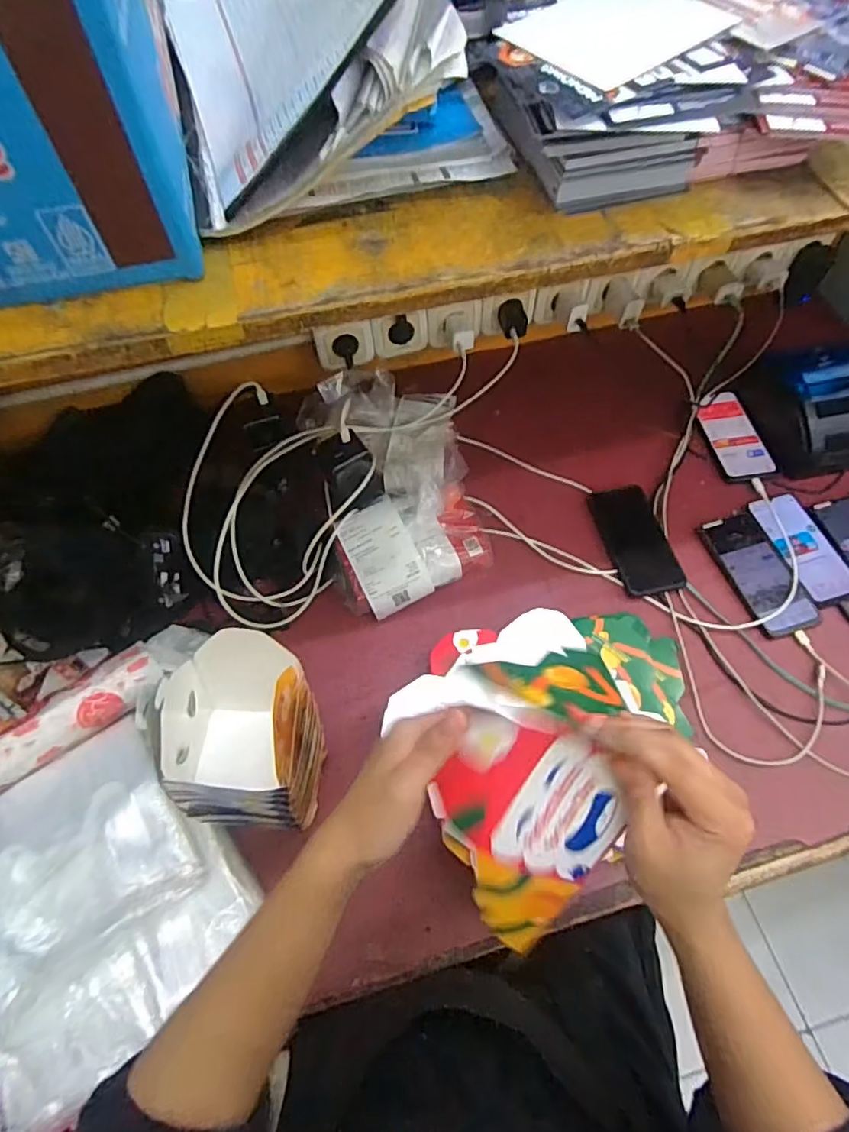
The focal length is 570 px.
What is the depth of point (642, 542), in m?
0.747
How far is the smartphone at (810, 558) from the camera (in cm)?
74.7
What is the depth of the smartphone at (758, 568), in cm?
72.7
